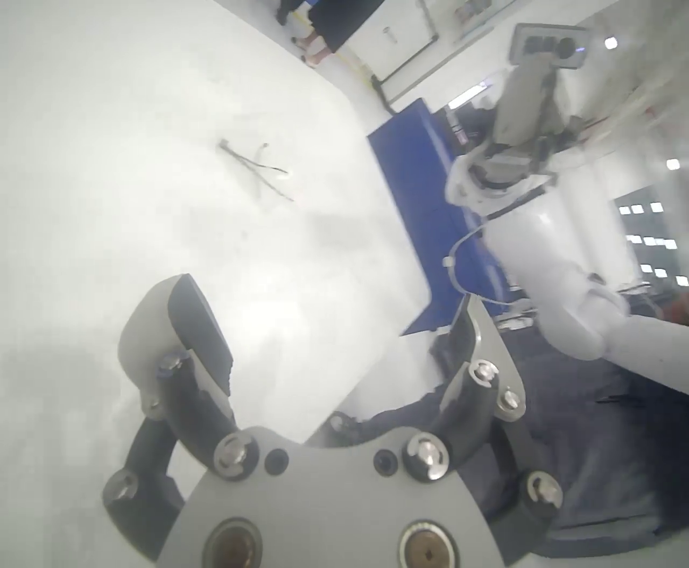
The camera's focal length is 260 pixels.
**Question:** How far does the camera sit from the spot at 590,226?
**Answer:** 174.7 in

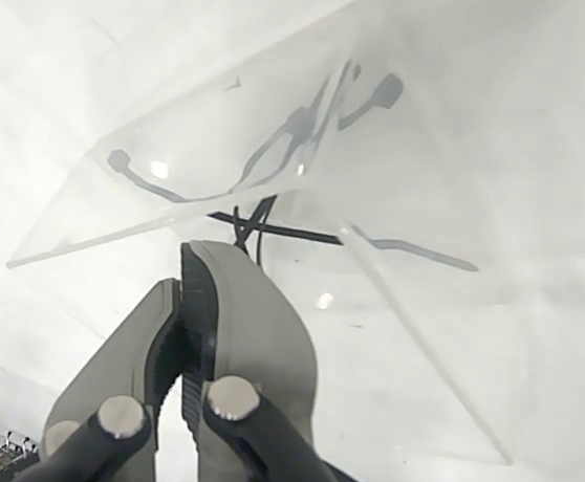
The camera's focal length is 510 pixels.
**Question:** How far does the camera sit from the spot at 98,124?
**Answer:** 4.8 in

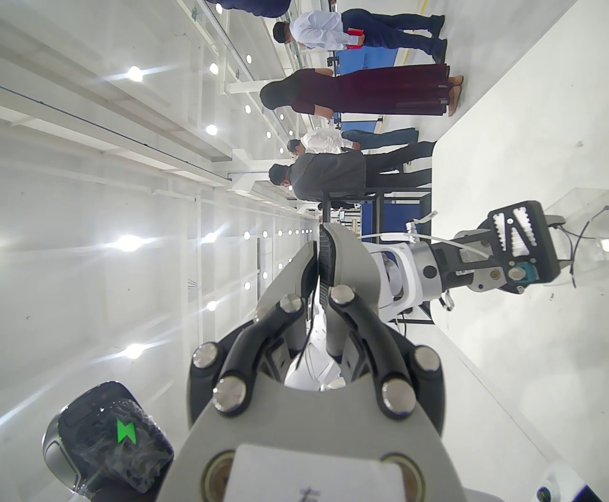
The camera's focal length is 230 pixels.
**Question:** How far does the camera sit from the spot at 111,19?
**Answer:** 88.9 in

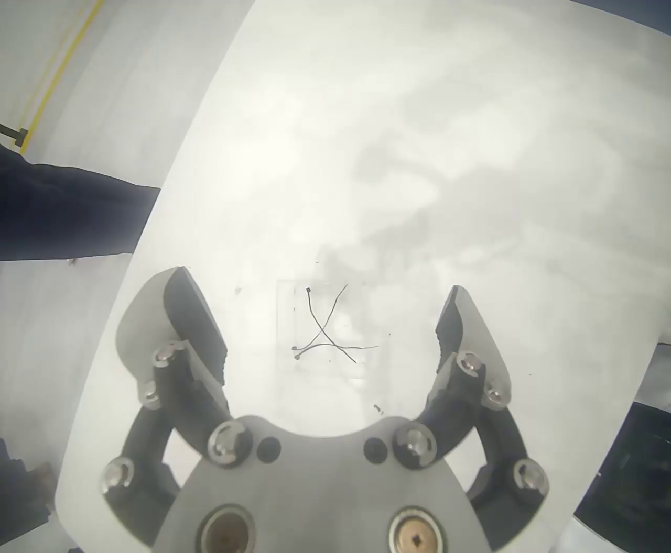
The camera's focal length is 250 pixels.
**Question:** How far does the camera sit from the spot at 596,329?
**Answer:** 8.4 in

